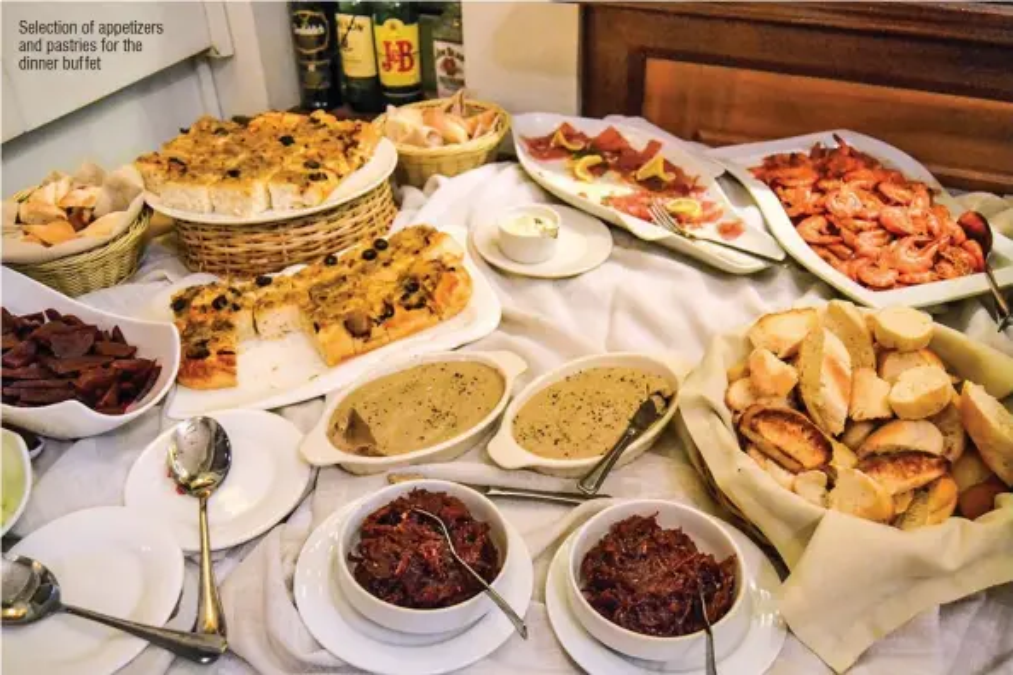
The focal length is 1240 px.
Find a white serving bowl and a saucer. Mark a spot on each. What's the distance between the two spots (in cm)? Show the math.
White serving bowl: pixel (430, 454), depth ≈ 109.0 cm
Saucer: pixel (241, 490), depth ≈ 108.7 cm
Offset in the image plane ≈ 16.8 cm
Depth offset = 109.0 − 108.7 = 0.3 cm
Straight-line distance = √(offset in the image plane² + depth offset²) = √(16.8² + 0.3²) = 16.8 cm
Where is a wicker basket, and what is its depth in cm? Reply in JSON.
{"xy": [283, 237], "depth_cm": 136.7}
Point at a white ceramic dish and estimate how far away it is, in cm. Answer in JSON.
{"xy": [302, 362], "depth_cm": 123.5}
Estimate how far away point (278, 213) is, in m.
1.34
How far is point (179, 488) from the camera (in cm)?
108.4
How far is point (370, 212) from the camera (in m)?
1.43
